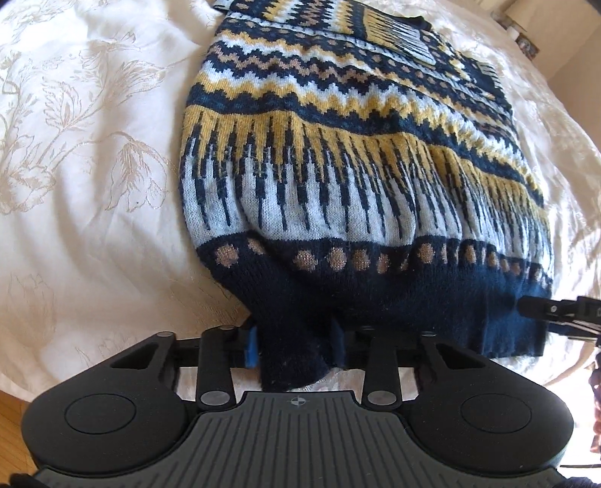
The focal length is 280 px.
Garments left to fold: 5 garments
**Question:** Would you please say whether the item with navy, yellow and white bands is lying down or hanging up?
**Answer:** It is lying down, spread out on the pale cover.

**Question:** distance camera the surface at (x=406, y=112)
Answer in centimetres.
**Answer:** 20 cm

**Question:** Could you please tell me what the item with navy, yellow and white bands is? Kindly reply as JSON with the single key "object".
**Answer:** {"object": "sweater"}

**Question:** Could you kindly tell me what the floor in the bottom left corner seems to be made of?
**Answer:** The floor seems to be made of wood.

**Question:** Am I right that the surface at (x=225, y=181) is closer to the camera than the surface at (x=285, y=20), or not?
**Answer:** yes

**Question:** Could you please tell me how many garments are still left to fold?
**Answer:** There are 5 garments left to fold.

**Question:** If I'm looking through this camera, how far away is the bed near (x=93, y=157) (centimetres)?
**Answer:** 13 cm

